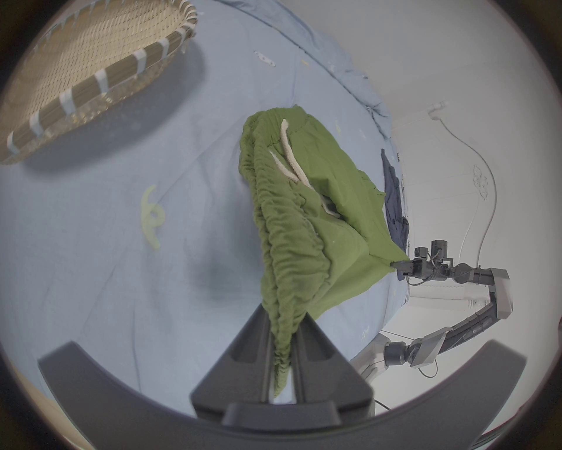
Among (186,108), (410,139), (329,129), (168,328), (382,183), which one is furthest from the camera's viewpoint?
(410,139)

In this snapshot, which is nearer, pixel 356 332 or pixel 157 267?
pixel 157 267

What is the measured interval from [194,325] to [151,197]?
0.125 meters

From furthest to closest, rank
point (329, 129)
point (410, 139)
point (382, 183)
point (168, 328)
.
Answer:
point (410, 139) > point (382, 183) > point (329, 129) > point (168, 328)

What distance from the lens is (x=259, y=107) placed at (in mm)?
185

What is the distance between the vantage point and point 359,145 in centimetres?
41.1

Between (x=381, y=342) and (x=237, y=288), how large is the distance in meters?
0.557

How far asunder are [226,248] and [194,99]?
0.177 metres

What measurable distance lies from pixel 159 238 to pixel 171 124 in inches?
4.49

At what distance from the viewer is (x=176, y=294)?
0.112m

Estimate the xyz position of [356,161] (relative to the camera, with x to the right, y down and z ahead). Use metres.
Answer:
(0.201, -0.170, 0.367)

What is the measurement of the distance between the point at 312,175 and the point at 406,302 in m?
1.039

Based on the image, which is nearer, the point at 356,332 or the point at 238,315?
the point at 238,315

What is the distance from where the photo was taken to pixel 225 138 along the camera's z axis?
6.00 inches

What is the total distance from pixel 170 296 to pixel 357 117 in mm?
702

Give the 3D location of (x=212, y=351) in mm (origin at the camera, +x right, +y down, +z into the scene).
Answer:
(-72, 131, 120)

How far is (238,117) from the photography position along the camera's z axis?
0.538 feet

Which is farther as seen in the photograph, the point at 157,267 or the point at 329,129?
the point at 329,129

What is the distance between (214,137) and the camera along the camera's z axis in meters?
0.144

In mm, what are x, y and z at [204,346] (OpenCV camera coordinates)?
(-78, 122, 116)

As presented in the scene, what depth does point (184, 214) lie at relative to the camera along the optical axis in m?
0.124

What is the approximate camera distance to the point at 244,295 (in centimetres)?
15.2

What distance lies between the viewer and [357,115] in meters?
0.467
